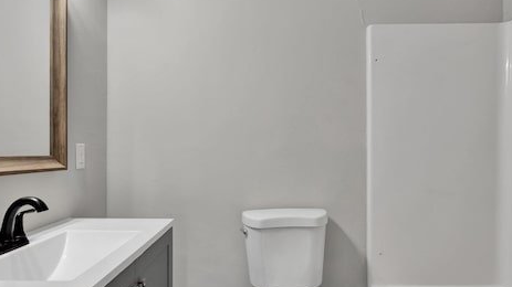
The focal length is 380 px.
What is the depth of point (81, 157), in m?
1.729
